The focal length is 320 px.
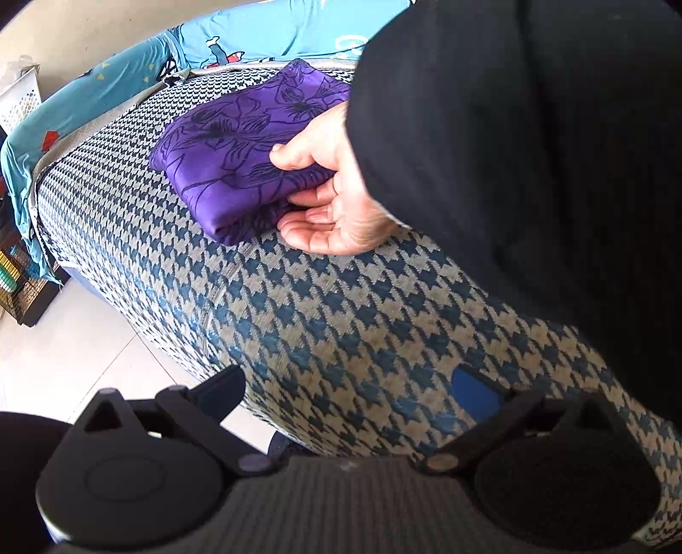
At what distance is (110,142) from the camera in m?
0.435

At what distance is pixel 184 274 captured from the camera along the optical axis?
24.1 centimetres

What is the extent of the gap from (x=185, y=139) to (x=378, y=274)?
0.224 m

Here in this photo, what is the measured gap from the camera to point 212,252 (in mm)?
244

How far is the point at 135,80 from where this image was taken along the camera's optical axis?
549 millimetres

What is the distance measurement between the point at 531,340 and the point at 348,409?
12.3cm

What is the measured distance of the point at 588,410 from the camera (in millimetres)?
70

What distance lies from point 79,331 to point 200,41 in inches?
33.24

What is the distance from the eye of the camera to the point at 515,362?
171mm

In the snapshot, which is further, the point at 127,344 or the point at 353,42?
the point at 127,344

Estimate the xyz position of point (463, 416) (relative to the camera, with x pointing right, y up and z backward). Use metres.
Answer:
(0.065, -0.070, -0.164)

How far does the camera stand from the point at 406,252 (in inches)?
8.92

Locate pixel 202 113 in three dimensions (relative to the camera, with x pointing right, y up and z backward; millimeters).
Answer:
(-163, 201, -286)

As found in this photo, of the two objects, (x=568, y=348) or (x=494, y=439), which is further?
(x=568, y=348)

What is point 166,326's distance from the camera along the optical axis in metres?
0.253

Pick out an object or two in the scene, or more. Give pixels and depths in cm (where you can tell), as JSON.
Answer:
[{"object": "houndstooth cushion", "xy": [323, 323], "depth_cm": 20.1}, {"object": "wire rack", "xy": [21, 290]}]

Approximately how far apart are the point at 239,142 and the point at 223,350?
7.15 inches

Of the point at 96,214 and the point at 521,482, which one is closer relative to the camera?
the point at 521,482
